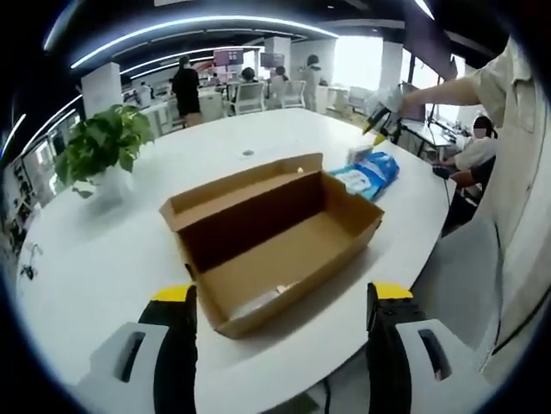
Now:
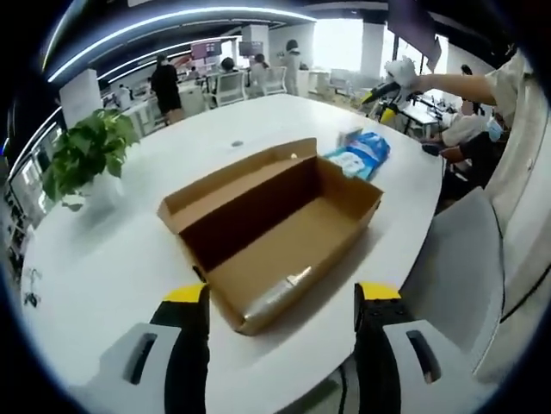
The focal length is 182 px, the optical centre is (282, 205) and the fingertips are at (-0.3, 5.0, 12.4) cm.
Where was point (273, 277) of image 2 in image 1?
[265, 285]
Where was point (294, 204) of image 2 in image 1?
[297, 217]
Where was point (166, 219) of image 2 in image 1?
[168, 217]
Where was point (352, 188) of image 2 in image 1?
[353, 205]
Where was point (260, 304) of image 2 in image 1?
[246, 309]
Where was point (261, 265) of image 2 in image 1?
[255, 272]
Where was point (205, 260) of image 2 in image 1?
[200, 261]
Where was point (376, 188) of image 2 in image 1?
[377, 207]
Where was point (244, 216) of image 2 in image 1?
[244, 222]
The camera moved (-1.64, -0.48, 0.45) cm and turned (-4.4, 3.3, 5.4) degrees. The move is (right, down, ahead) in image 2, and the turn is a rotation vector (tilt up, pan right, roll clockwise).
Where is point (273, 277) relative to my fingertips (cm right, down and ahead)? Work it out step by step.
Same point in image 1: (265, 285)
Lens distortion: too large to triangulate
Estimated depth: about 26.7 cm
Right of the camera: about -1.3 cm
Down from the camera: about 11.1 cm
From the fingertips = (right, down, depth) - fingertips = (-1.3, 11.1, 26.7) - (-0.3, 5.0, 12.4) = (-1.0, 6.1, 14.3) cm
Between the fingers? no
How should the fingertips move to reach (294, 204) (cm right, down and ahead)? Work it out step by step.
Same point in image 1: (297, 217)
Lens distortion: small
Corrected for the turn = (297, 217) rotated by (4.4, -3.3, -5.4) degrees = (287, 202)
Disparity in x = 287 - 294 = -7 px, too small to triangulate
Estimated depth: about 37.0 cm
Right of the camera = (x - centre x) * depth / focal length = (294 - 282) * 37.0 / 182 = 2.4 cm
Down from the camera = (y - centre y) * depth / focal length = (204 - 205) * 37.0 / 182 = -0.2 cm
From the fingertips = (right, down, depth) - fingertips = (2.4, -0.2, 37.0) - (-0.3, 5.0, 12.4) = (2.7, -5.2, 24.6) cm
Between the fingers? no
